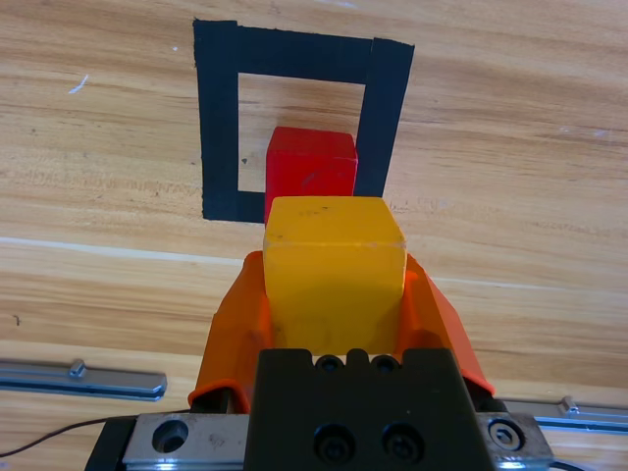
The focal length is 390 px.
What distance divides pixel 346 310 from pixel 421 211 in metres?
0.12

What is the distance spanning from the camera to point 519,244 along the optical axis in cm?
23.5

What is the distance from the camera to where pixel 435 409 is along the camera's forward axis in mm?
69

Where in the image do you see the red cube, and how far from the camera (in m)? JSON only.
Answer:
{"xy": [311, 170], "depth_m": 0.167}

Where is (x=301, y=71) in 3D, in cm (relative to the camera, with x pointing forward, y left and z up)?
(18.5, 0.6, 8.4)

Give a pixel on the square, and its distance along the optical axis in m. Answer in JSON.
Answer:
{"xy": [218, 118], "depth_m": 0.198}

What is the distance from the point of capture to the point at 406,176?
0.699 feet

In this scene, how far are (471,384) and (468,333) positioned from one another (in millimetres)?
202

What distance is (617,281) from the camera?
0.25 metres

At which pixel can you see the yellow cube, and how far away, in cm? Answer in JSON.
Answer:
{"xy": [334, 263], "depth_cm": 11.4}

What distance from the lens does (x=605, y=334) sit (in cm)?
27.5

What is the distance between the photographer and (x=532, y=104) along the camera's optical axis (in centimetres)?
19.2

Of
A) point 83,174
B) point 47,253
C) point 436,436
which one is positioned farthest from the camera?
point 47,253

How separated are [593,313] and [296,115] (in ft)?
0.80

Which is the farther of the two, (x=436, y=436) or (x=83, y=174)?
(x=83, y=174)

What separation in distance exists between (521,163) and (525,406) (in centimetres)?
21.3

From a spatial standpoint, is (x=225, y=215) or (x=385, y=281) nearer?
(x=385, y=281)

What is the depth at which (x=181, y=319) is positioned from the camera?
10.65 inches

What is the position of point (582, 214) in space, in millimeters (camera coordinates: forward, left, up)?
(224, -158, 17)

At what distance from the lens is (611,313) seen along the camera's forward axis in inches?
10.41
